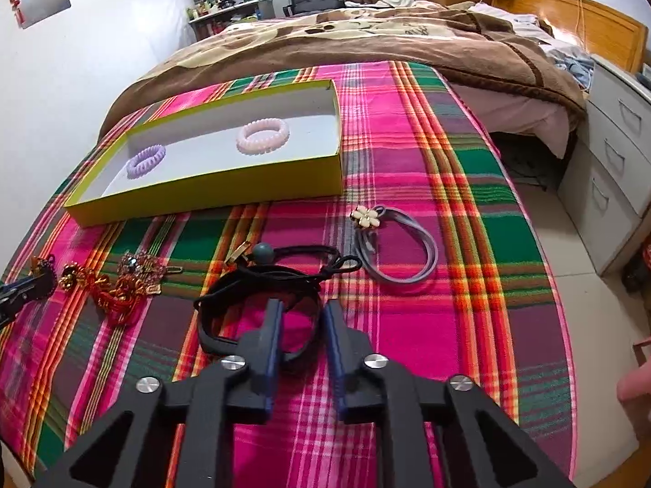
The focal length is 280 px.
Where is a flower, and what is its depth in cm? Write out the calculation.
Position in the image: (365, 216)
Edge pixels: (356, 208), (377, 227)
Apparent size = sqrt((377 - 356)^2 + (227 - 208)^2) = 28 px
Real size: about 1.6 cm
Depth = focal length * real size / apparent size = 280 * 1.6 / 28 = 16.0 cm
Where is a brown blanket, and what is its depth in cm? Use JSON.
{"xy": [474, 49], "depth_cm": 55.4}
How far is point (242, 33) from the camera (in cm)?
109.6
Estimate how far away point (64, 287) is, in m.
0.177
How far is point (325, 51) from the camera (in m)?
0.658
